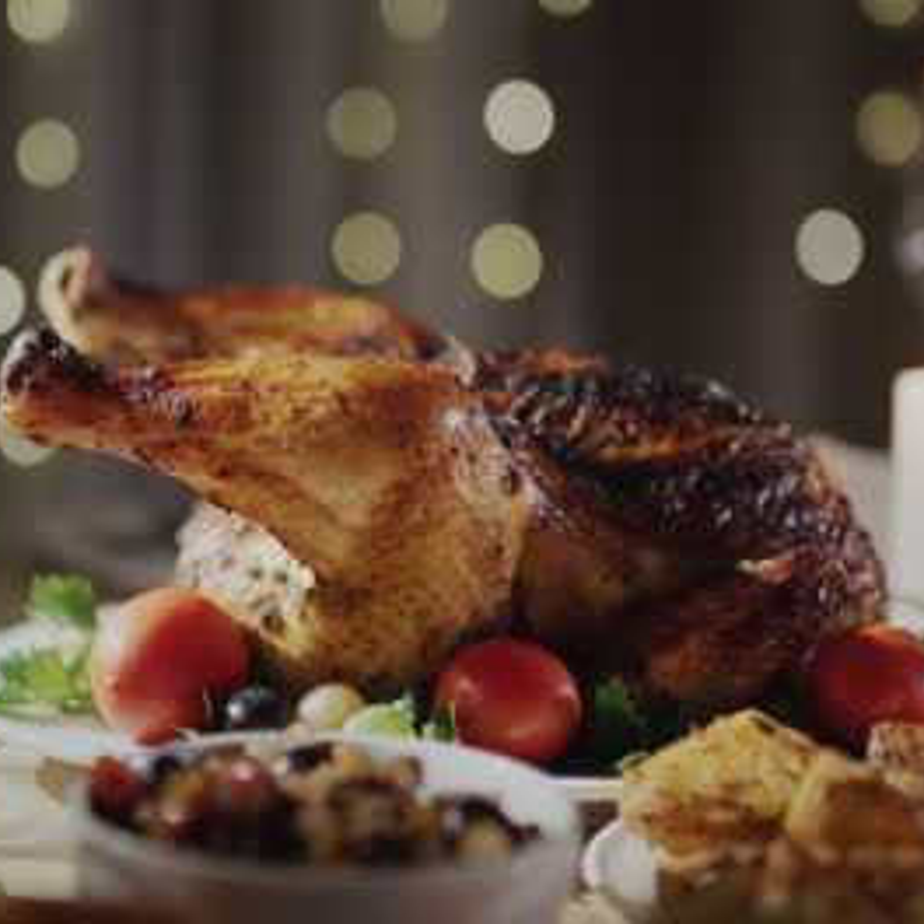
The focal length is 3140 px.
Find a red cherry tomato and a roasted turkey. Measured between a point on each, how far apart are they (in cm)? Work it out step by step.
Red cherry tomato: at (162, 663), depth ≈ 97.7 cm
Roasted turkey: at (449, 488), depth ≈ 97.4 cm
Gap in the image plane ≈ 10.5 cm
Depth gap = 97.7 - 97.4 = 0.3 cm
Total distance = √(gap in the image plane² + depth gap²) = √(10.5² + 0.3²) = 10.5 cm
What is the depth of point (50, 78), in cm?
167.3
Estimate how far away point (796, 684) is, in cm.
102.9
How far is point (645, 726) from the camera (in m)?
0.98
